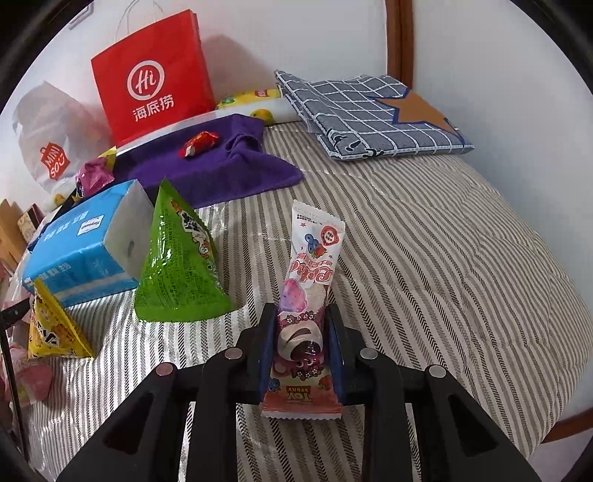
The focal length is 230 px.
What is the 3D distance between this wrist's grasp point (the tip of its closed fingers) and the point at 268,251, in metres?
0.056

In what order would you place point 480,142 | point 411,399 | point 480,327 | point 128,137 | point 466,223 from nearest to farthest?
point 411,399 < point 480,327 < point 466,223 < point 480,142 < point 128,137

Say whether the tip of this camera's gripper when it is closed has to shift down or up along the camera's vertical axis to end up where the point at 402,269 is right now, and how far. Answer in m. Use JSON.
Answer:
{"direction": "up", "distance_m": 0.025}

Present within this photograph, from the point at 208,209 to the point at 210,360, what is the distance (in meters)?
0.164

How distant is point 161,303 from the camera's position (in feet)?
0.386

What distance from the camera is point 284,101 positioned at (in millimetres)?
342

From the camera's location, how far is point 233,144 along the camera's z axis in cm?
21.5

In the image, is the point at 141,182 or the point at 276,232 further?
the point at 141,182

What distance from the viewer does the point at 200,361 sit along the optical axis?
0.358 feet

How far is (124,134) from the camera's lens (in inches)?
12.49

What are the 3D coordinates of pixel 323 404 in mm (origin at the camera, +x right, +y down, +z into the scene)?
(11, 71, 90)

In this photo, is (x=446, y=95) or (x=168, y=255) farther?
(x=446, y=95)

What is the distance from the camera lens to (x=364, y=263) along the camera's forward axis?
0.490 ft

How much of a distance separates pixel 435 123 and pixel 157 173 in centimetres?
43.9

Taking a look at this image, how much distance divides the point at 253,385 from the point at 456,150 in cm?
38.0

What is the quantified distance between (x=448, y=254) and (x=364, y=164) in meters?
0.142

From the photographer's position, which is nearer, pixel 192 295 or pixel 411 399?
pixel 411 399

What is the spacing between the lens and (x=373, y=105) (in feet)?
1.057

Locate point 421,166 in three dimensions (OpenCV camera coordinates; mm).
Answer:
(150, -107, 242)

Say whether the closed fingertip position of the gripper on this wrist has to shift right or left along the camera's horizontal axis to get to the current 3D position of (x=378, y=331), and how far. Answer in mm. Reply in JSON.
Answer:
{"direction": "right", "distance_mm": 42}

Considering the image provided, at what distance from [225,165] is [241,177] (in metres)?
0.019

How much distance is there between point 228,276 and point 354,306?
84mm

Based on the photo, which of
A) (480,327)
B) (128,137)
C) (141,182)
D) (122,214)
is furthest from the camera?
(128,137)

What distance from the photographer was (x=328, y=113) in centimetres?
25.6

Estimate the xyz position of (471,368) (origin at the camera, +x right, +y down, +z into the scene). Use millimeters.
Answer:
(99, 67, 92)

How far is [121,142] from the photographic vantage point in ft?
1.072

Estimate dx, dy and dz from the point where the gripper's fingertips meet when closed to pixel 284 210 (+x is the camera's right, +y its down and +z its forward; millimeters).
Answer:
(-15, -73, 62)
